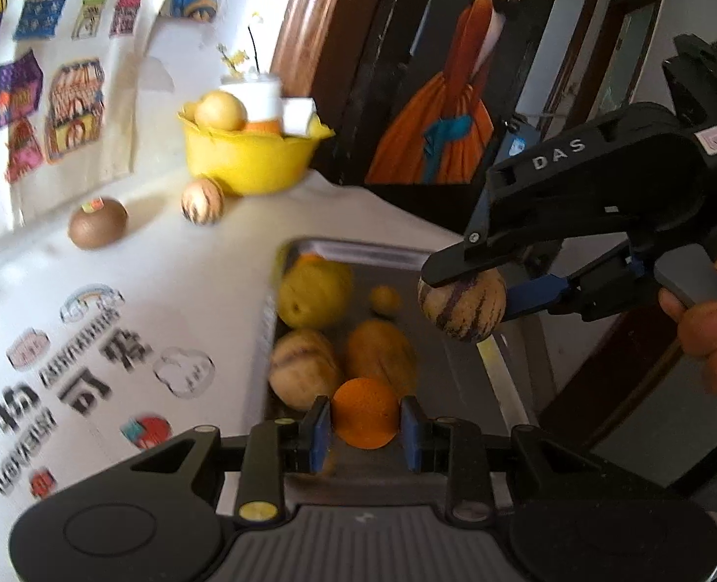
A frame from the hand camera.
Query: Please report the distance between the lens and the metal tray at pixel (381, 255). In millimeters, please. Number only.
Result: 393
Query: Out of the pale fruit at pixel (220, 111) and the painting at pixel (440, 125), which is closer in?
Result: pale fruit
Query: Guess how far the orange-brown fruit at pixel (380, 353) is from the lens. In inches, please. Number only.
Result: 8.6
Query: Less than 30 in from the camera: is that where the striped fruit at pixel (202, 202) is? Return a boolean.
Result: true
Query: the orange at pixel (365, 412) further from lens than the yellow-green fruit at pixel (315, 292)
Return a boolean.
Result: false
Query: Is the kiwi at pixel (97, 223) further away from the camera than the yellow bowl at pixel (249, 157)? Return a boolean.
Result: false
